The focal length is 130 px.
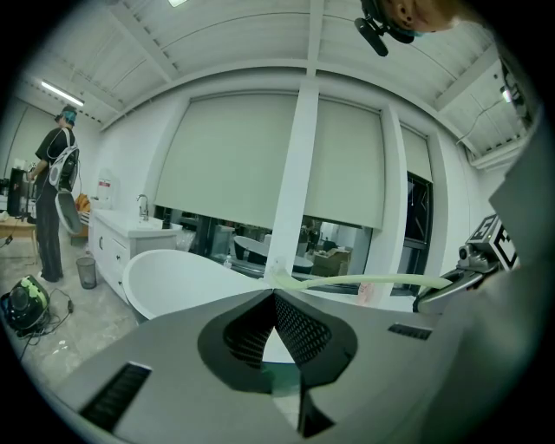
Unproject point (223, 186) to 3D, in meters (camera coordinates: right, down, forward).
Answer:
(-0.509, -0.339, 1.166)

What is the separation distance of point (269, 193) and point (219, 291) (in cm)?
88.4

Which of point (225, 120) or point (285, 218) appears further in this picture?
point (225, 120)

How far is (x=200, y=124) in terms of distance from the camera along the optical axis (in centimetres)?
123.8

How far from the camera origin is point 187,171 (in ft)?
3.992

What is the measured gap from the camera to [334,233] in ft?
4.292

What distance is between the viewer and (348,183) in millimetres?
1074

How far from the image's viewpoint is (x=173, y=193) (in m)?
1.226

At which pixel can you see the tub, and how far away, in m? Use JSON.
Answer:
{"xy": [186, 278], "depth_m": 0.781}

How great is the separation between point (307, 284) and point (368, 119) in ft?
5.954

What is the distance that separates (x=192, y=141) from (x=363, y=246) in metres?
2.274

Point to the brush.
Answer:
(364, 282)

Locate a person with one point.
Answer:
(50, 204)

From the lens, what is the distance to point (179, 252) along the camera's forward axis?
818 mm

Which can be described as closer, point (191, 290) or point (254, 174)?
point (191, 290)

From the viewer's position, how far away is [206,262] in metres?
0.913

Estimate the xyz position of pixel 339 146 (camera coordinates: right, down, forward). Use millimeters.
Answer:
(604, -733, 1093)

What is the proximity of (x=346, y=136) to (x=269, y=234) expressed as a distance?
50.48 inches

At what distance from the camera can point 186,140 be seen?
4.081 ft

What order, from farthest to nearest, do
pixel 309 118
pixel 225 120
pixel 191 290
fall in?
1. pixel 225 120
2. pixel 309 118
3. pixel 191 290
